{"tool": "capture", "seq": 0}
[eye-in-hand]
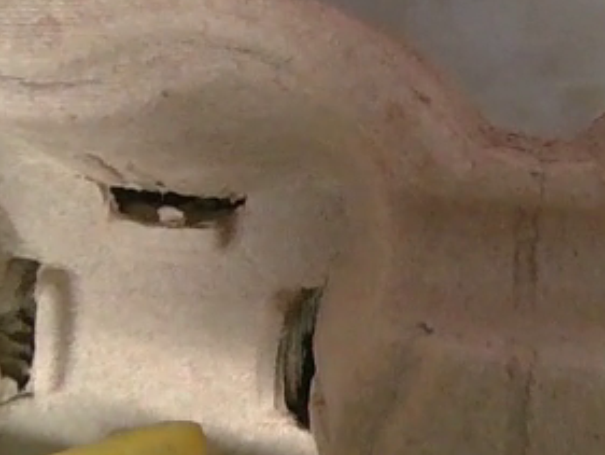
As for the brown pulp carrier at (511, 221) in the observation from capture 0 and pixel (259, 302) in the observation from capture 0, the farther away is pixel (259, 302) in the observation from capture 0.
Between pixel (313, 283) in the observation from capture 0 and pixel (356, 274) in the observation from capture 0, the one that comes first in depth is pixel (356, 274) in the observation from capture 0.
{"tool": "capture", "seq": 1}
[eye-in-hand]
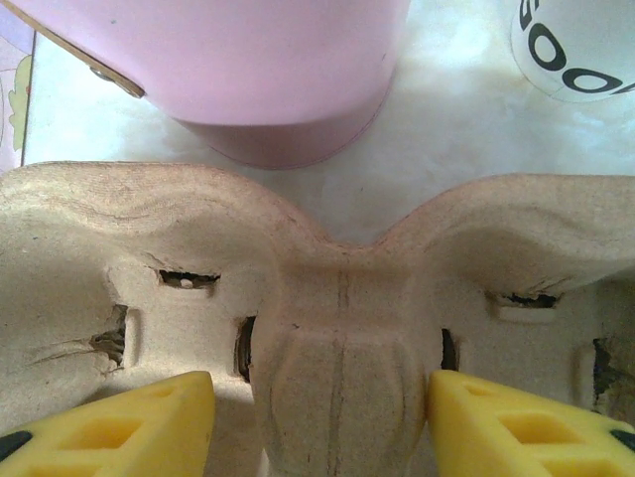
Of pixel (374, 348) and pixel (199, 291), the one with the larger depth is pixel (199, 291).
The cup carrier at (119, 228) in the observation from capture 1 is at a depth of 0.093m.
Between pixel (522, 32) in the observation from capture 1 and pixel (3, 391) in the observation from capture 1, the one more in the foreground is pixel (3, 391) in the observation from capture 1.
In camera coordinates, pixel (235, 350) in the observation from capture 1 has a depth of 0.129m.
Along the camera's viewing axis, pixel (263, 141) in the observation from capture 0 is 0.104m out.
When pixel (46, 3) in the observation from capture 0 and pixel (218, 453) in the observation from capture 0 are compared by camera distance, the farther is pixel (218, 453) in the observation from capture 0.
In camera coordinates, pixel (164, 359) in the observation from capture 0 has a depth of 0.140m.
